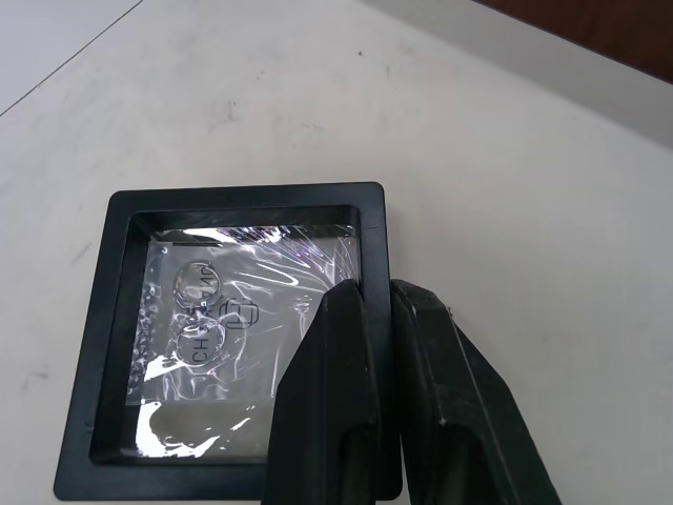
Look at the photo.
### Judge whether the point at (271, 260) lies more than 20 cm away from the camera. (Y/N)
N

### Estimate the camera's range to the point at (121, 354).
9.3 cm

### Calculate the distance from the point at (121, 354) to the point at (109, 482).
2.6 cm

### How do the point at (577, 364) and the point at (288, 67) compare, which is closer to the camera?
the point at (577, 364)

### Quick check: how far is the point at (577, 364) from the point at (190, 443)?
9.0 cm

### Estimate how far from the lens the point at (190, 443) is.
8.8 cm

### How far does the point at (288, 67) sit from the point at (78, 484)?
13.3 cm

